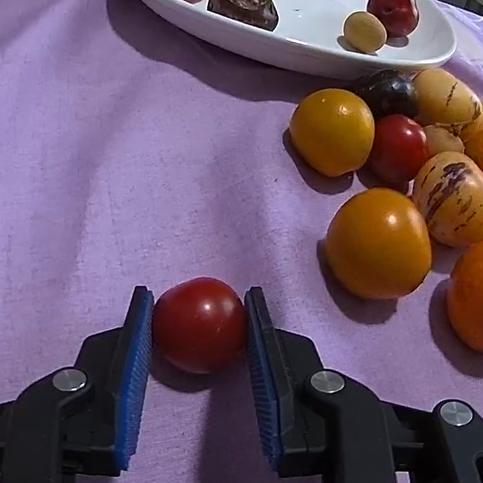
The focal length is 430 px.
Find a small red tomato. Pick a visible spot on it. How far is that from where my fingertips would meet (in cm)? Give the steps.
Where the fingertips would meet: at (199, 302), depth ≈ 13.1 cm
Small red tomato: at (200, 325), depth ≈ 11.0 cm
Ahead = object depth - fingertip depth = 11.0 - 13.1 = -2.1 cm
Right of the fingertips ≈ 0.0 cm
Down from the fingertips ≈ 0.1 cm
Total distance = √(ahead² + right² + down²) = √((-2.1)² + 0.0² + 0.1²) = 2.1 cm
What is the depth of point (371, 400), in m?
0.071
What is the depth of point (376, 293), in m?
0.135
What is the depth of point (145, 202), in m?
0.163
